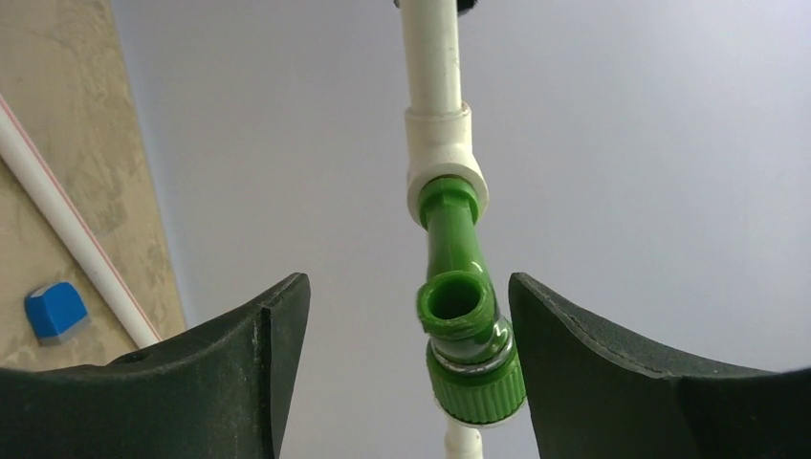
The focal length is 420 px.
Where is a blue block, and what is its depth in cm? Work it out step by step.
Position in the image: (53, 311)
Edge pixels: (44, 287), (68, 335)
Size in the image = sqrt((68 - 44)^2 + (335 - 287)^2) = 54 px
Physical size: about 5.0 cm
Distance from the camera = focal length * physical size / size in the image = 420 * 5.0 / 54 = 38.9 cm
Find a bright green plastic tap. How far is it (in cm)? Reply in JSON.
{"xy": [464, 320], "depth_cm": 11.9}
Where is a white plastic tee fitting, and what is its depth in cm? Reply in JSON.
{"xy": [441, 158], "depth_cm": 18.9}
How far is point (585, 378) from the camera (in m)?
0.084
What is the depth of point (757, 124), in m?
0.619
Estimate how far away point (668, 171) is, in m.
0.628
